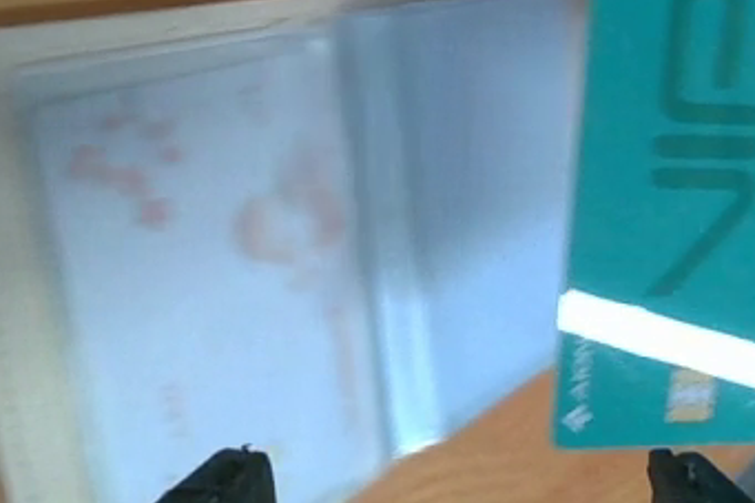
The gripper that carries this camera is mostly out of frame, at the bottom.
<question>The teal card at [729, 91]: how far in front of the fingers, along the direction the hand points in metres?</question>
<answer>Around 0.068 meters forward.</answer>
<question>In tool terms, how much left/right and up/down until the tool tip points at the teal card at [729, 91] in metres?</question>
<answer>Shift it 0.045 meters right and 0.023 meters up.</answer>
